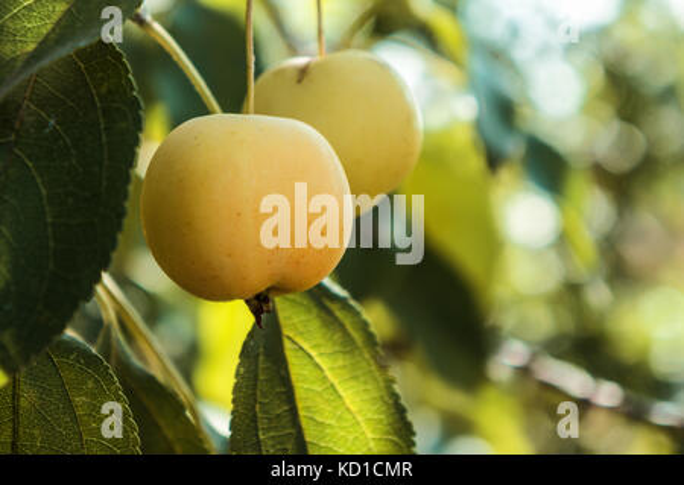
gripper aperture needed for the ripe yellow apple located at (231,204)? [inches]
1.4 in.
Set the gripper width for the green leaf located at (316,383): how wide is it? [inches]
1.5 in.
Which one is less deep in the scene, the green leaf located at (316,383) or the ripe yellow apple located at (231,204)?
The ripe yellow apple.
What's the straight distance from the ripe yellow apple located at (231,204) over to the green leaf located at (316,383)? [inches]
3.2 in.
